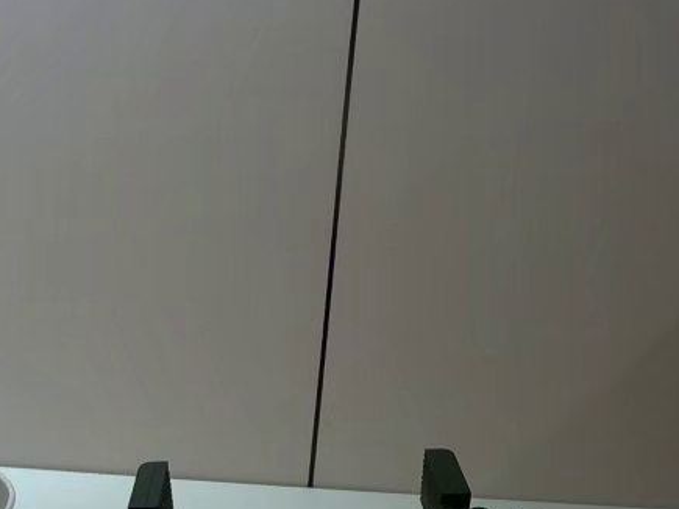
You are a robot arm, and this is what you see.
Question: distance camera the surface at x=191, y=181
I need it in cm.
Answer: 46.7 centimeters

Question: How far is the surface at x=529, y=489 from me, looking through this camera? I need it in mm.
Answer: 535 millimeters

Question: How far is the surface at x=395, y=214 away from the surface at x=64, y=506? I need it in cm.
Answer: 34.0 centimeters

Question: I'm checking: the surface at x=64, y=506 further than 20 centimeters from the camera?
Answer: yes

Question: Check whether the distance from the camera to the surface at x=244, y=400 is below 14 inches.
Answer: no

